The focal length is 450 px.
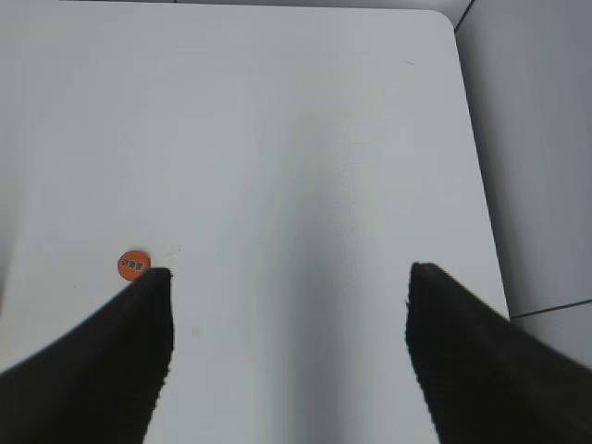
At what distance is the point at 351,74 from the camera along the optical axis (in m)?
0.537

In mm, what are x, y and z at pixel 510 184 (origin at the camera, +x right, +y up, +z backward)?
(235, 24, -505)

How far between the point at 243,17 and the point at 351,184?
0.250m

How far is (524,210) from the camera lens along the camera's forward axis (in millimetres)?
485

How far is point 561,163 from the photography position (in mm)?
431

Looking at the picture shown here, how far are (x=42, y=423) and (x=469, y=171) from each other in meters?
0.500

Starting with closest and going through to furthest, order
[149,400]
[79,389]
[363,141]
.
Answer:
[79,389], [149,400], [363,141]

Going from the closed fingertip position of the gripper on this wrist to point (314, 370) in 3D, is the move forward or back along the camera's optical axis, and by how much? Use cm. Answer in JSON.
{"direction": "forward", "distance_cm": 30.9}

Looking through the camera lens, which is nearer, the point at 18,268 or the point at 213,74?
the point at 18,268

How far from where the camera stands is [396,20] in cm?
56.9

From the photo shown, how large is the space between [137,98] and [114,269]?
193 mm

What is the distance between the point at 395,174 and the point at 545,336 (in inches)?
8.71

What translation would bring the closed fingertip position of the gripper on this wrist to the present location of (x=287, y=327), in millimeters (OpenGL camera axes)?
(-9, -93, -322)

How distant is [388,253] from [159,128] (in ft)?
0.926

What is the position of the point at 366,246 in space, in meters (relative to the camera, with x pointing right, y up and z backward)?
(0.071, -0.042, -0.471)

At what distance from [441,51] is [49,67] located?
1.512 feet

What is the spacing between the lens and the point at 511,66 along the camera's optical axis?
512 mm

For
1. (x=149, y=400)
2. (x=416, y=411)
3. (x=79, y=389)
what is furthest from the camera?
(x=416, y=411)

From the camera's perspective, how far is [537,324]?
1.544 feet

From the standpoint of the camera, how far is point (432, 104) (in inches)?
20.84

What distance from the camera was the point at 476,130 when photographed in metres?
0.565

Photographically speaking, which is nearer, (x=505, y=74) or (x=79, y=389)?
(x=79, y=389)

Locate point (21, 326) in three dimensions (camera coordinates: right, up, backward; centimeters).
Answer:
(-26.2, -11.4, -43.4)

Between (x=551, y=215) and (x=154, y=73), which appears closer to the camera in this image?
(x=551, y=215)

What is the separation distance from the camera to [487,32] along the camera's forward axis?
22.07 inches

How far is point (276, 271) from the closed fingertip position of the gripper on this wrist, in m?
0.343

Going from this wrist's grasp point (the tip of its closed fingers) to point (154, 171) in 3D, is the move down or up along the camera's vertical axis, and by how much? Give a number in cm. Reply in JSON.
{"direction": "up", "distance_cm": 6.2}
